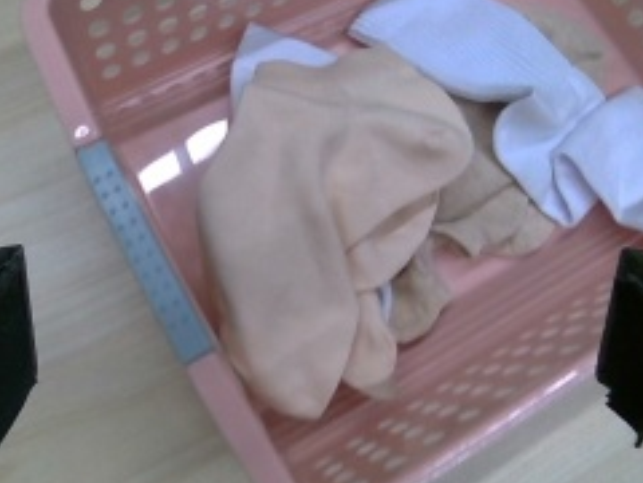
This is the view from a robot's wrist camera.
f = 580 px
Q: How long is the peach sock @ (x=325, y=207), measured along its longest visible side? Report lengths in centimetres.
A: about 15.3 centimeters
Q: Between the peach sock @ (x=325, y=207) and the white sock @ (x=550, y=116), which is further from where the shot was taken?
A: the white sock
